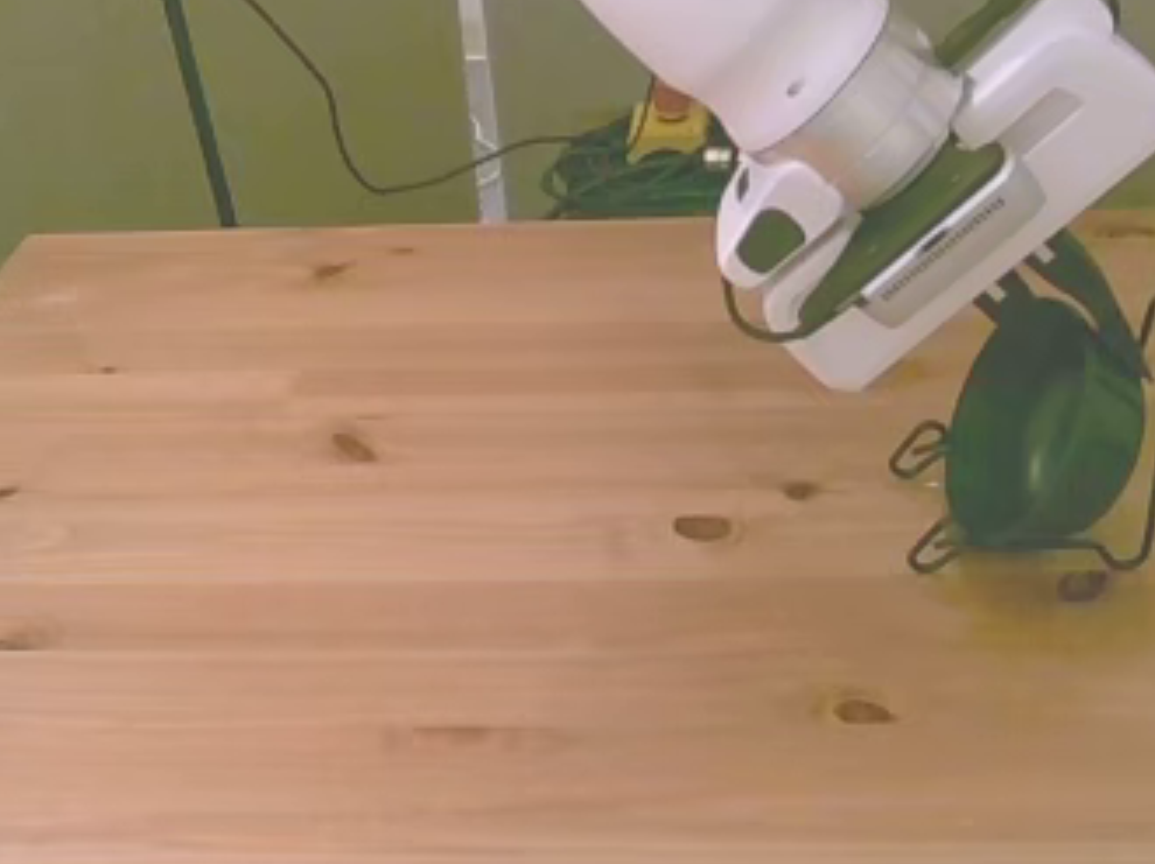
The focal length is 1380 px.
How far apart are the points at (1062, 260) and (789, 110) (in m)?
0.152
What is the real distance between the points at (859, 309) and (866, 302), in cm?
0.5
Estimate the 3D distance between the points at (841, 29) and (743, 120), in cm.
5.3
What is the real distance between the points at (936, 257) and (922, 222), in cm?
1.7
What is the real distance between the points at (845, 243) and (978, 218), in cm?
5.8
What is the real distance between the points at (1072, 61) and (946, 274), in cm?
10.6
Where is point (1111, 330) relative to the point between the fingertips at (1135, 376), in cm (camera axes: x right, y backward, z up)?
-2.0, 2.4, 2.1
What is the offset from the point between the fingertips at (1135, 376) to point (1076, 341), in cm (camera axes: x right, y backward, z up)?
-3.4, 2.0, 1.7
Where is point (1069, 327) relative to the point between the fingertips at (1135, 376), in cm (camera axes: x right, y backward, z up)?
-3.8, 2.2, 2.3
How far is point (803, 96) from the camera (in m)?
0.542
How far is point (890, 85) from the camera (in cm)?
54.6
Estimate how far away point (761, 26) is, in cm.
52.9
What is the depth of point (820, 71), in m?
0.539
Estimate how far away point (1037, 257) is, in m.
0.607
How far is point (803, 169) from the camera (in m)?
0.561
